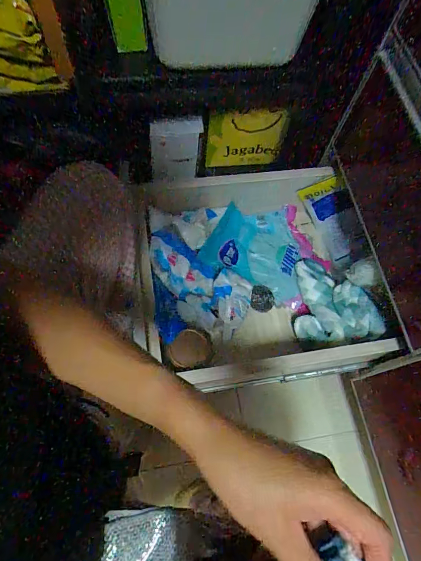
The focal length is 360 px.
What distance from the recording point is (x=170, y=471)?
0.363 meters

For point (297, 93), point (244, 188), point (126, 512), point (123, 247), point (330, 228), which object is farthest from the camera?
point (330, 228)

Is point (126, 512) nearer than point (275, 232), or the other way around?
point (126, 512)

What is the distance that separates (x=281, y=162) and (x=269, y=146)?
0.207ft

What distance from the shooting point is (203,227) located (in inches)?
27.89

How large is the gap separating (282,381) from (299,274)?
212mm

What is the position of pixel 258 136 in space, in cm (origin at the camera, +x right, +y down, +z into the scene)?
(10.5, -31.5, 78.5)

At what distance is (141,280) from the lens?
530 millimetres

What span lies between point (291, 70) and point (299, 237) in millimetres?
339

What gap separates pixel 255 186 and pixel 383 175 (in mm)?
254

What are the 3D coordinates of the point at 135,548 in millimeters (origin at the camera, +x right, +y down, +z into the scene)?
(-71, 254, 340)

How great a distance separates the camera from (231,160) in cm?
87.2

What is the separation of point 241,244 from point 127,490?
0.491 metres

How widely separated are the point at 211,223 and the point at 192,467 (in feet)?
1.517

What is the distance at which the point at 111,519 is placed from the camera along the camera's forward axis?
34.1 centimetres

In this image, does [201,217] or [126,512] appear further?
[201,217]

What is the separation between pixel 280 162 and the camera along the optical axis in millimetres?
867

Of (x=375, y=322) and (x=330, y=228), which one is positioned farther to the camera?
(x=330, y=228)

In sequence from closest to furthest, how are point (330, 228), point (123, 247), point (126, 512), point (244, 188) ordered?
point (126, 512)
point (123, 247)
point (244, 188)
point (330, 228)

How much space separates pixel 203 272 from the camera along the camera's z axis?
706mm

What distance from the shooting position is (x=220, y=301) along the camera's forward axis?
64.7 centimetres

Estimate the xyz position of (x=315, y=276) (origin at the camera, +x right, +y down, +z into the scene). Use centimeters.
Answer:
(21.0, -0.7, 71.9)

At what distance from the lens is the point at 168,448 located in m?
0.367
